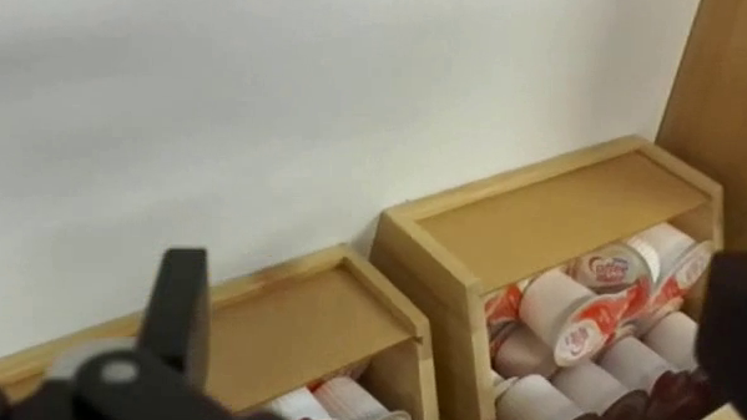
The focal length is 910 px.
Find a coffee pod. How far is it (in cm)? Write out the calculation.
Location: (568, 313)
Endpoints: (521, 298), (605, 343)
Size in pixels = √((605 - 521)² + (343 - 298)²) = 95 px
True size ≈ 3.8 cm
Distance from the camera = focal length · true size / size in pixels = 910 · 3.8 / 95 = 36.4 cm
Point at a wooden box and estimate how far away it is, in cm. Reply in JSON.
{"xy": [474, 238], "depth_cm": 35.2}
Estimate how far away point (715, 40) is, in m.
0.402
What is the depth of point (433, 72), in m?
0.323
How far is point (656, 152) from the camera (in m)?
0.422
